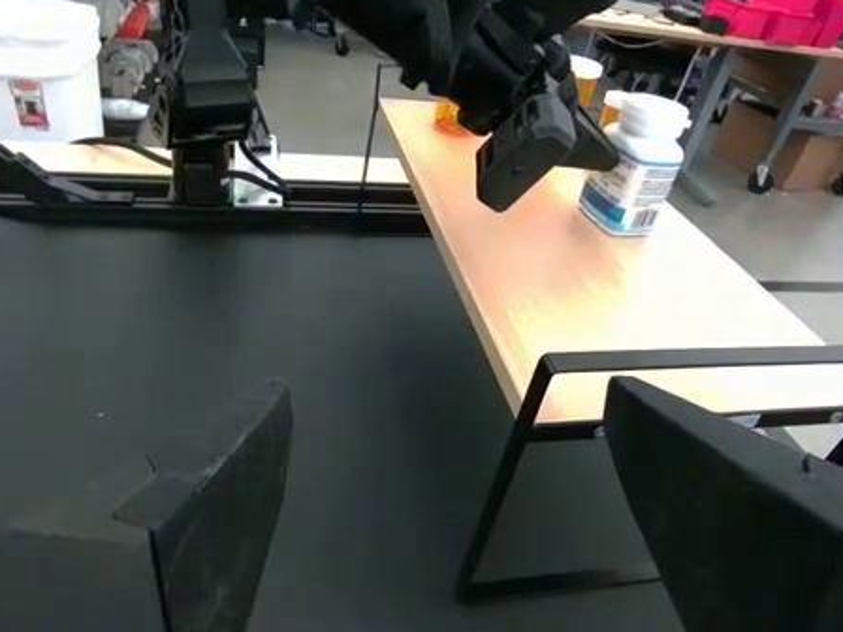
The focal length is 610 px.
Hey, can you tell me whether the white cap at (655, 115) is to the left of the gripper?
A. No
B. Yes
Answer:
A
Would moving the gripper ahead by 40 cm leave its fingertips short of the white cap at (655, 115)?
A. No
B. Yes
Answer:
A
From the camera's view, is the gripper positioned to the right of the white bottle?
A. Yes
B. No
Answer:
B
